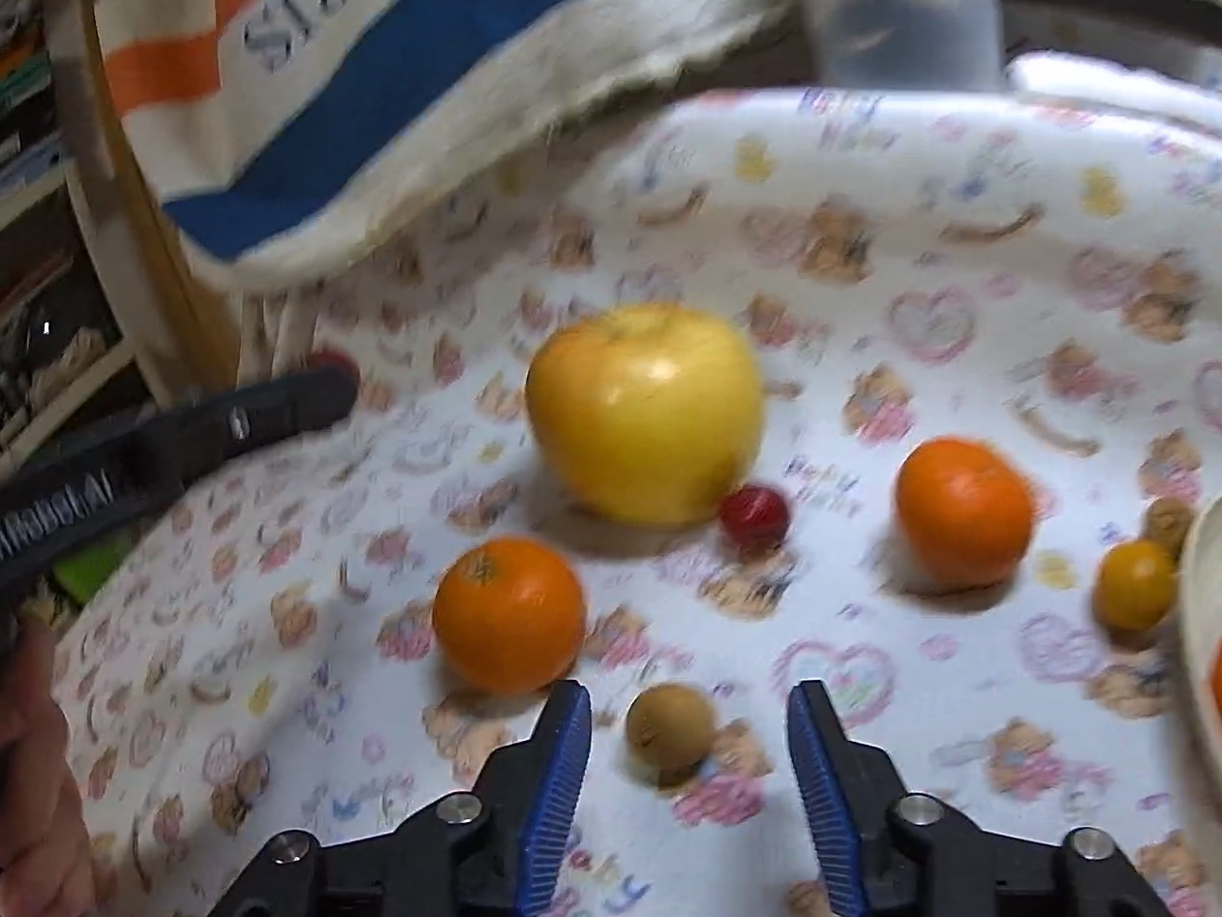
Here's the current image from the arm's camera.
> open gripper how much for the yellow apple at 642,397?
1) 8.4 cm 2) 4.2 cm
1)
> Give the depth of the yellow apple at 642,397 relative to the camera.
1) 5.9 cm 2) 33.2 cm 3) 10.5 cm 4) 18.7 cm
4)
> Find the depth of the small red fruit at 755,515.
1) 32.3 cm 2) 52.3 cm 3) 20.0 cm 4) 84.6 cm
3)
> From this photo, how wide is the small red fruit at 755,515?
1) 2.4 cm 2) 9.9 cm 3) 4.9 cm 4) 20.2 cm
1)
